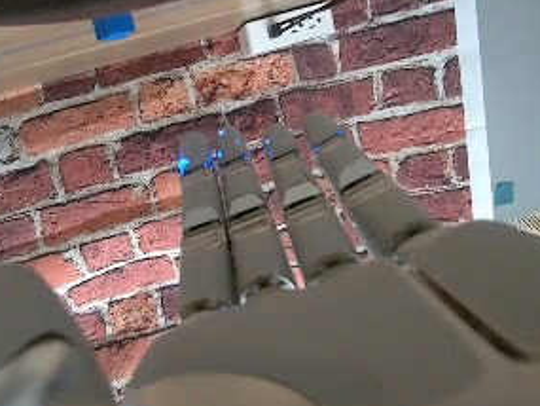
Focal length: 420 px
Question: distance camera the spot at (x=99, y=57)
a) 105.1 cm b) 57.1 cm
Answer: b

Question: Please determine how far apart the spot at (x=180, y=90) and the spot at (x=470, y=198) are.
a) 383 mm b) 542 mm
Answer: b

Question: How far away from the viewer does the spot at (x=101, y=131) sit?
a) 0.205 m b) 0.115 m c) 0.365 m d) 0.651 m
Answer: d

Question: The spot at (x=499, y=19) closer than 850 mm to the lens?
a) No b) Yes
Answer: a

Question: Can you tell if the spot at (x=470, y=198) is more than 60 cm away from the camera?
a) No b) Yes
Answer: b

